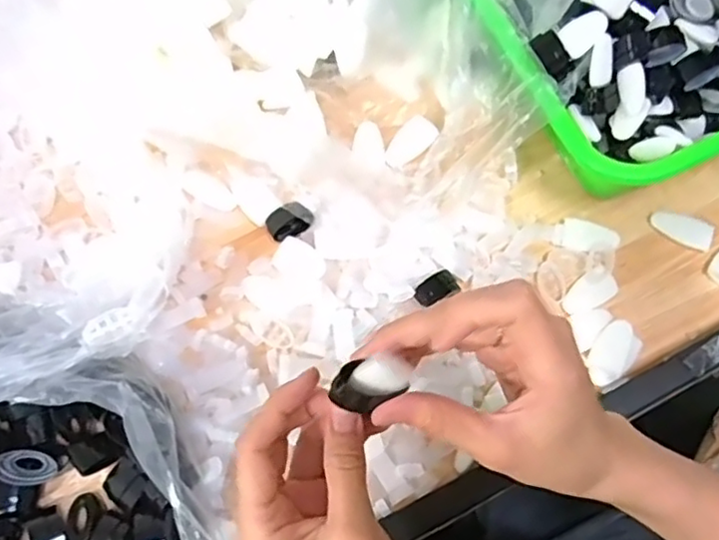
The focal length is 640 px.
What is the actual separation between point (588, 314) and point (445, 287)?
10.4 centimetres

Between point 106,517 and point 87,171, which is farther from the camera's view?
point 87,171

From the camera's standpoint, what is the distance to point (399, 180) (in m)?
0.506

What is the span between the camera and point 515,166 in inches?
19.90

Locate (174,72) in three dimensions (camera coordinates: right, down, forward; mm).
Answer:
(-146, -155, 527)

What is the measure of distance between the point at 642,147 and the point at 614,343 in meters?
0.138

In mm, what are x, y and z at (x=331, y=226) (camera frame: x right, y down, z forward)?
(-20, -32, 482)

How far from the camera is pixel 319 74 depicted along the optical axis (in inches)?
20.93

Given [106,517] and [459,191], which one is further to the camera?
[459,191]

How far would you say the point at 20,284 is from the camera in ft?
1.485

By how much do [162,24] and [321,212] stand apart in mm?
193

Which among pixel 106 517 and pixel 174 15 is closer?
pixel 106 517

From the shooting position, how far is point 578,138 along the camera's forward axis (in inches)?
17.09

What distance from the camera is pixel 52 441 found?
414 mm

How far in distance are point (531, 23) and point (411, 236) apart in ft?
0.602

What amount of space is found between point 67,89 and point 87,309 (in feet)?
0.646

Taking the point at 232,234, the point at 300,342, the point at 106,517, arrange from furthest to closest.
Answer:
the point at 232,234 → the point at 300,342 → the point at 106,517

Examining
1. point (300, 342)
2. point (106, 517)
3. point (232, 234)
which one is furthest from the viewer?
point (232, 234)

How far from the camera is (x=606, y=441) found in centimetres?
28.2

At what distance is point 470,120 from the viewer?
488 mm

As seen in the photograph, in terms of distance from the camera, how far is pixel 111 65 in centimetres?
51.8

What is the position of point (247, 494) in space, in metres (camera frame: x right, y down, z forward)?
(-0.049, 0.098, 0.277)

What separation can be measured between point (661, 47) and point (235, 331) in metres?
0.362
